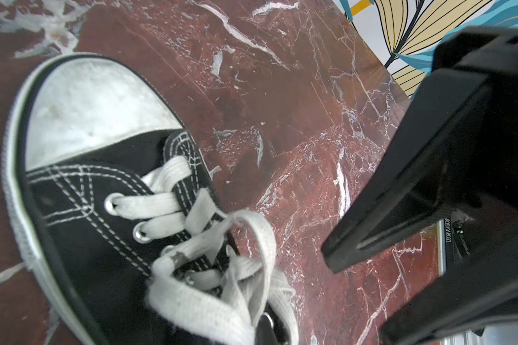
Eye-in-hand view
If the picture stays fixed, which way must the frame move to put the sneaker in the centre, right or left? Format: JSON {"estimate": "left"}
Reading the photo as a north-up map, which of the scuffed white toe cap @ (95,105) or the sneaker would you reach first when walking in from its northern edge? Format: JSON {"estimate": "the scuffed white toe cap"}
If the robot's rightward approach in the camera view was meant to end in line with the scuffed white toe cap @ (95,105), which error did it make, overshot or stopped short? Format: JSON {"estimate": "overshot"}
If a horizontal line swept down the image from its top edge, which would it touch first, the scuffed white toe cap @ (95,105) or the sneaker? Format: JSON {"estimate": "the scuffed white toe cap"}
